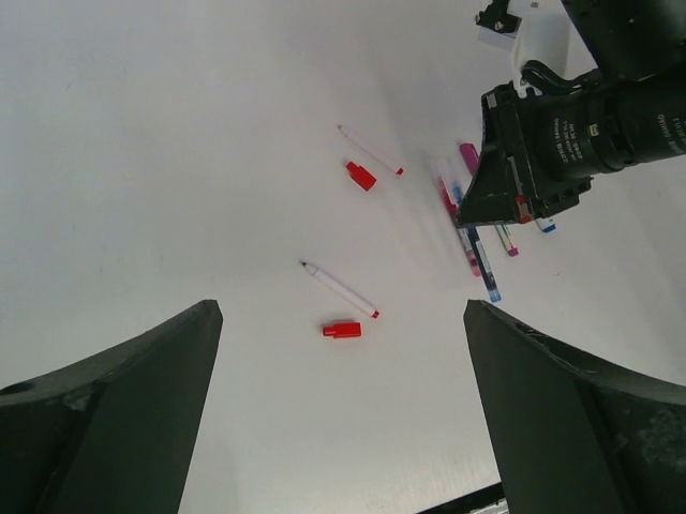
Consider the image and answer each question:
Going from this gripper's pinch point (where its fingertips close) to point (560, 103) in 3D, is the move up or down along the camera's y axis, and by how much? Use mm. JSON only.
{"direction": "up", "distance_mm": 120}

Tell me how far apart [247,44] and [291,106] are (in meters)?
0.089

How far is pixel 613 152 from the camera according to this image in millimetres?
249

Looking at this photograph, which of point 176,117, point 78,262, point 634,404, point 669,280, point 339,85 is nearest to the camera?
point 634,404

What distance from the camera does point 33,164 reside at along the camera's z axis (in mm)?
366

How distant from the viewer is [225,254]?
0.383 metres

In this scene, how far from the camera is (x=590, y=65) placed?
0.584 metres

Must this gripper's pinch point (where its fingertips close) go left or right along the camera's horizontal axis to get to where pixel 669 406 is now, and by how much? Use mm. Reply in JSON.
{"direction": "right", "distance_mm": 46}

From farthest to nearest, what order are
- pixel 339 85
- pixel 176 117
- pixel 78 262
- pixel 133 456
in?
pixel 339 85 → pixel 176 117 → pixel 78 262 → pixel 133 456

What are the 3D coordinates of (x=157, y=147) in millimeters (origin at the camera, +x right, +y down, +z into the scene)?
(-181, -106, 397)

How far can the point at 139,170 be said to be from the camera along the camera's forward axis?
38.7 cm

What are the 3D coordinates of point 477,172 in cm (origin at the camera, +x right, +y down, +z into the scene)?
(10.8, -7.0, 34.3)

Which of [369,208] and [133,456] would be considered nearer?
[133,456]

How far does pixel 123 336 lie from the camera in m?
0.344

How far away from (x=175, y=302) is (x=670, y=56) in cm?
37.1

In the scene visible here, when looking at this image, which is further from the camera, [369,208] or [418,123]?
[418,123]

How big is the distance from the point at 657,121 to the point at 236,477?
37.6 cm

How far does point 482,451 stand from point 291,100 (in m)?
0.403

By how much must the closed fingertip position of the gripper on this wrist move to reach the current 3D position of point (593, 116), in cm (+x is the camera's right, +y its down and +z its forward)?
(15.2, -10.4, 10.1)

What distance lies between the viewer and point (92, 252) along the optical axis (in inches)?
14.04

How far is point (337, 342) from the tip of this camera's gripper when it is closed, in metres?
0.243

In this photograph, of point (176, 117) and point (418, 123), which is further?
point (418, 123)

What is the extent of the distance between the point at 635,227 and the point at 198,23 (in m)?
0.569

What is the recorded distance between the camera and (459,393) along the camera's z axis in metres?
0.399

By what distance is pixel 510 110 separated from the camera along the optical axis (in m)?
0.282

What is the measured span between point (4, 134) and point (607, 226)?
64.3 cm

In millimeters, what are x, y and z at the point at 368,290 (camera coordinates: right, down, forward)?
(21, 32, 407)
